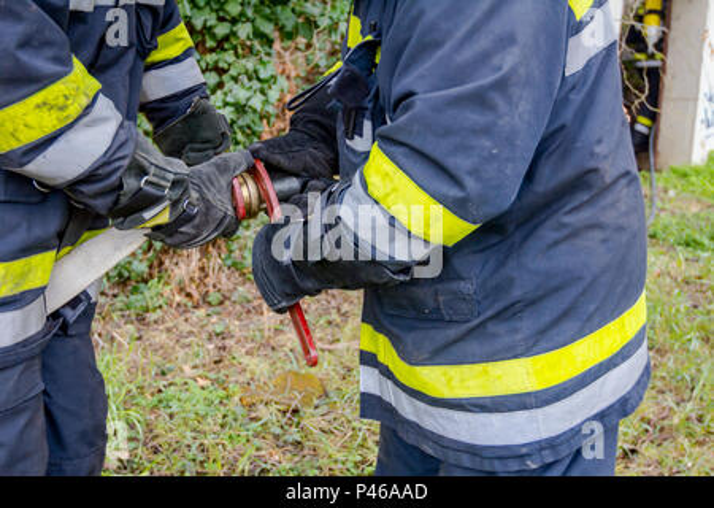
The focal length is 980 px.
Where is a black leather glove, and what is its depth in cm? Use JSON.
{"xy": [308, 273], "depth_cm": 144.0}
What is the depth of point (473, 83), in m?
1.192
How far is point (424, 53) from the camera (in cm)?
121.7
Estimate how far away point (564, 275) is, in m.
1.334
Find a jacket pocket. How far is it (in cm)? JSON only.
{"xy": [430, 299], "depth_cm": 137.3}
